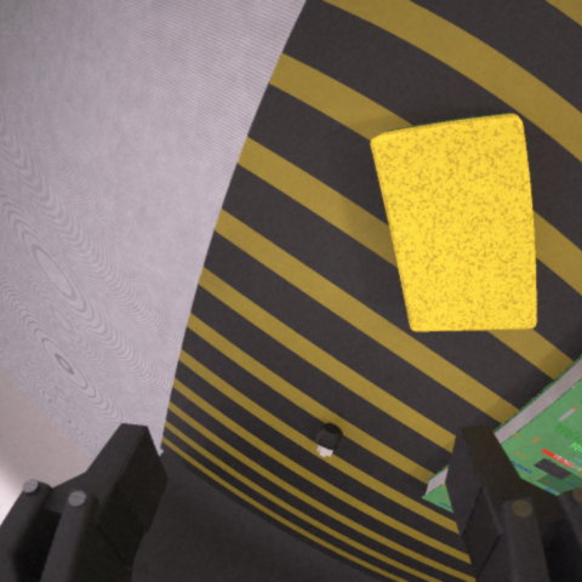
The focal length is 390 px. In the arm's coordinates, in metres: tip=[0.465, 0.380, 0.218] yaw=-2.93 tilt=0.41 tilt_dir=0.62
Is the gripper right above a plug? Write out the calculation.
Plug: pixel (329, 438)
Where the gripper would land: (405, 261)
Offset right in the image ≈ -0.040 m
Offset up in the image ≈ -0.144 m
Image right, in the arm's axes = (cos(yaw), sin(yaw)) = (cos(-2.93), sin(-2.93)) = (-0.978, -0.210)
Image up, in the arm's axes = (-sin(yaw), cos(yaw)) = (0.210, -0.978)
Move = offset right × image right + offset up × image up = -0.040 × (-0.978, -0.210) + (-0.144) × (0.210, -0.978) = (0.009, 0.149) m
Target = tip + move = (0.465, 0.380) + (0.009, 0.149) = (0.474, 0.529) m
Distance to move = √(0.009² + 0.149²) = 0.149 m
Lined up (within 0.02 m)? 0.149 ≥ 0.02, so no
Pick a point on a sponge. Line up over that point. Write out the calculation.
Sponge: pixel (461, 222)
Where the gripper would land: (405, 261)
Offset right in the image ≈ 0.026 m
Offset up in the image ≈ 0.035 m
Image right, in the arm's axes = (cos(yaw), sin(yaw)) = (cos(-2.93), sin(-2.93)) = (-0.978, -0.210)
Image up, in the arm's axes = (-sin(yaw), cos(yaw)) = (0.210, -0.978)
Move = offset right × image right + offset up × image up = 0.026 × (-0.978, -0.210) + 0.035 × (0.210, -0.978) = (-0.018, -0.040) m
Target = tip + move = (0.465, 0.380) + (-0.018, -0.040) = (0.447, 0.340) m
Distance to move = √((-0.018)² + (-0.040)²) = 0.044 m
Lined up to begin with (within 0.02 m)? 0.044 ≥ 0.02, so no
